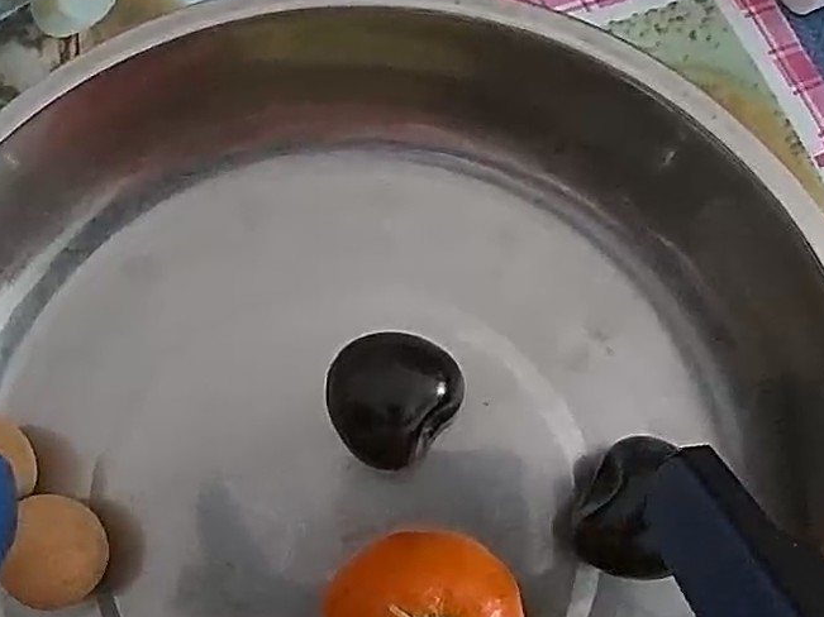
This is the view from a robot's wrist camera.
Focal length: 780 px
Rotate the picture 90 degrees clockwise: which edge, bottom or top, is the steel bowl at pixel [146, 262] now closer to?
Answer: top
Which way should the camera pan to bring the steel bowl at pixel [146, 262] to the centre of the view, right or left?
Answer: left
